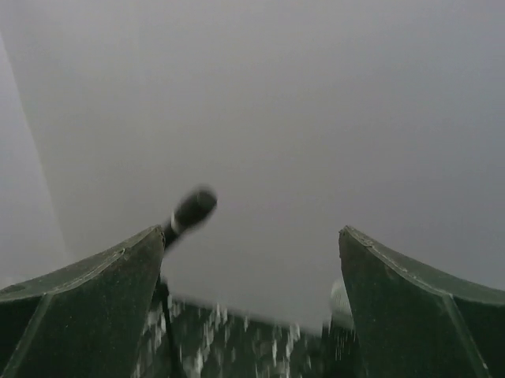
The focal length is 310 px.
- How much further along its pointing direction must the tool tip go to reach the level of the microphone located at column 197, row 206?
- That'd be 0.17 meters.
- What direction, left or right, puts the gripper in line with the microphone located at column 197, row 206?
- The answer is left.
